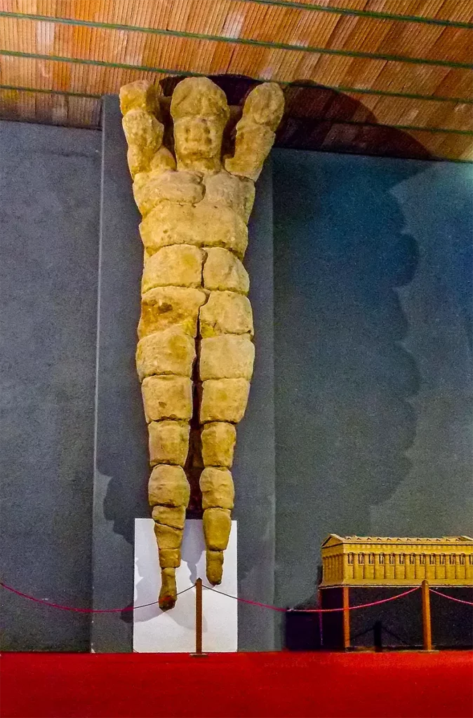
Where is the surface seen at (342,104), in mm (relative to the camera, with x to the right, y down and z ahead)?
(907, -2191, 7172)

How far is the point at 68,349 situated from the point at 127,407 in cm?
82

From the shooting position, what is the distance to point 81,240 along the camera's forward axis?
7070 millimetres

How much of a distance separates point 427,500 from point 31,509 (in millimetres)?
3325

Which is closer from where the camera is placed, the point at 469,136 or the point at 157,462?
the point at 157,462

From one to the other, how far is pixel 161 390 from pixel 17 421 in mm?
1294

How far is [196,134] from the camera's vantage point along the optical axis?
21.3 ft

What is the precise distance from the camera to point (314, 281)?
24.5 feet

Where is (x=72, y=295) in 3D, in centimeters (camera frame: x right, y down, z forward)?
(-137, -53, 696)

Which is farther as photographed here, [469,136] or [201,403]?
[469,136]

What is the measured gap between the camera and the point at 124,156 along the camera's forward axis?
6.92 meters

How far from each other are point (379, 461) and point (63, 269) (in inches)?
124

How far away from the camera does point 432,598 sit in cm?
684

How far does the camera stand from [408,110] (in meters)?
7.32

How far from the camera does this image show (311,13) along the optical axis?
6.29 meters

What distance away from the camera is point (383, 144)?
25.3ft

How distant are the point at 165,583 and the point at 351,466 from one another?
2.01 metres

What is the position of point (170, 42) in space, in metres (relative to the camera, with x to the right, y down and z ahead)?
(-0.51, -2.45, 6.46)

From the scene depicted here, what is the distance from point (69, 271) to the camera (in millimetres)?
6988

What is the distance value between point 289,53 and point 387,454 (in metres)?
3.42
